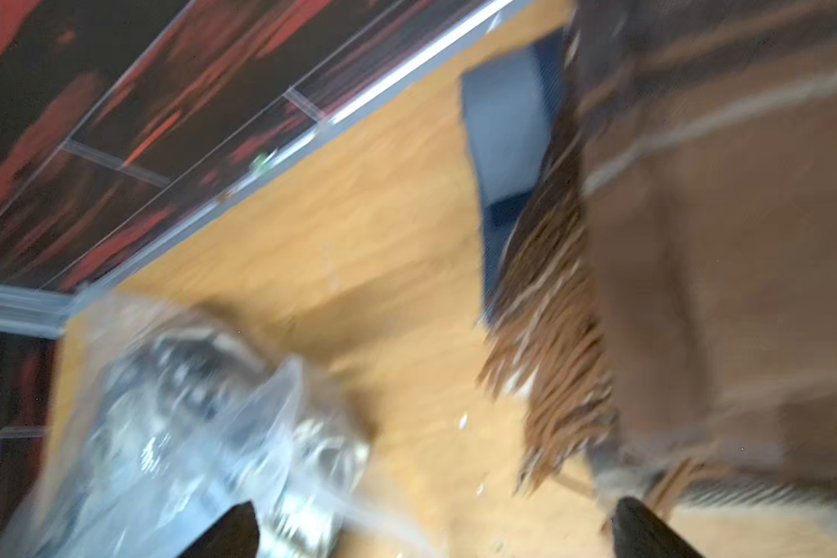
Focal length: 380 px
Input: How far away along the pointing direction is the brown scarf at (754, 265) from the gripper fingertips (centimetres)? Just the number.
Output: 7.6
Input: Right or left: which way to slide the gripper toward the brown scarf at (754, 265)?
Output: right
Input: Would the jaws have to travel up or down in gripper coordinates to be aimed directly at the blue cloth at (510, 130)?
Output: up
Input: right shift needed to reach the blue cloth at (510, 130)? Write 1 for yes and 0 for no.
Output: 1
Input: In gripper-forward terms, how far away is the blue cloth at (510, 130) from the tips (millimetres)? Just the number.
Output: 232
